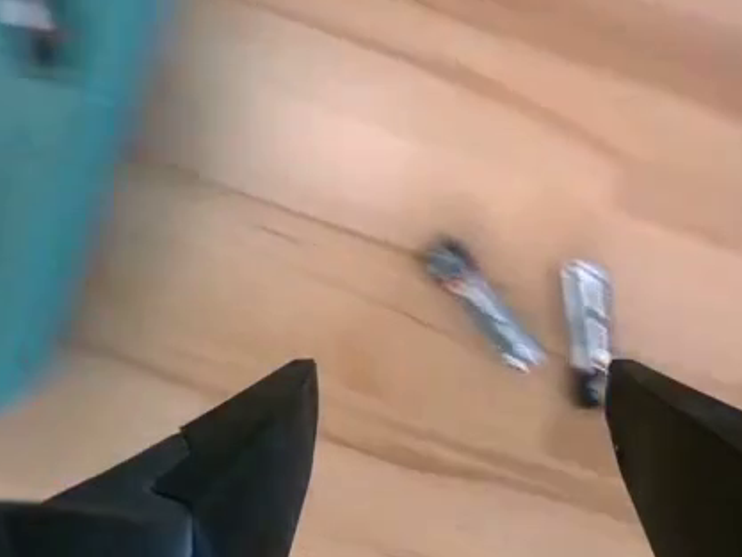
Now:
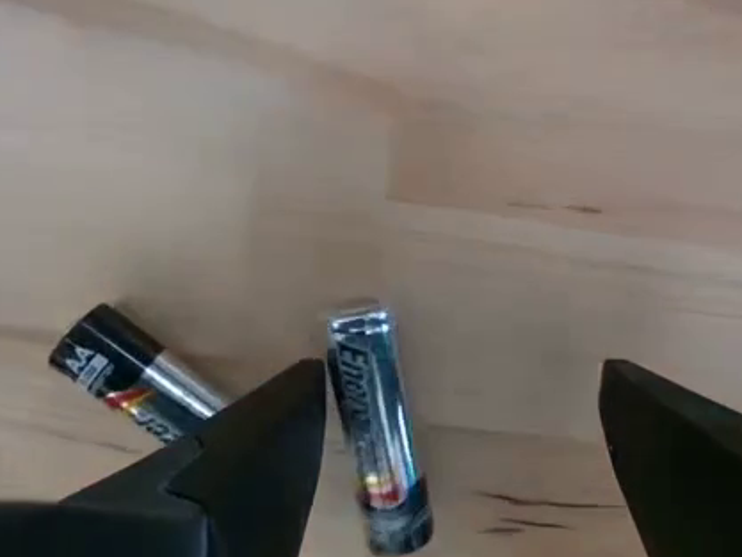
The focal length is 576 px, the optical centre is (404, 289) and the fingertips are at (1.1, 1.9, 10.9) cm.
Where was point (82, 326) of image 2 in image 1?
[440, 247]
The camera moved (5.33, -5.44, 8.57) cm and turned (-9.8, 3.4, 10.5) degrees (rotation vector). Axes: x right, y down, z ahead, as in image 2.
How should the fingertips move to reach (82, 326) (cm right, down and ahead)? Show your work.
Match in image 1: (440, 247)
Lens distortion: small
Corrected for the turn = (440, 247) rotated by (9.8, -3.4, -10.5) degrees = (389, 143)
Parallax in x = 389 − 82 = 307 px
Pixels from centre = 389 − 404 = -15 px
Depth = (focal length × move right − pixels from centre × move ahead) ÷ parallax = (576 × 5.33 − (-15) × 8.57) ÷ 307 = (3070.08 − (-128.55)) ÷ 307 = 3198.63 ÷ 307 = 10.4 cm
Right of the camera = (x − centre x) × depth ÷ focal length = (82 − 404) × 10.4 ÷ 576 = -5.8 cm
Down from the camera = (y − centre y) × depth ÷ focal length = (326 − 289) × 10.4 ÷ 576 = 0.7 cm
From the fingertips = (right, down, depth) − fingertips = (-5.8, 0.7, 10.4) − (1.1, 1.9, 10.9) = (-6.9, -1.2, -0.5) cm
Would closing now pinch that exact spot? no
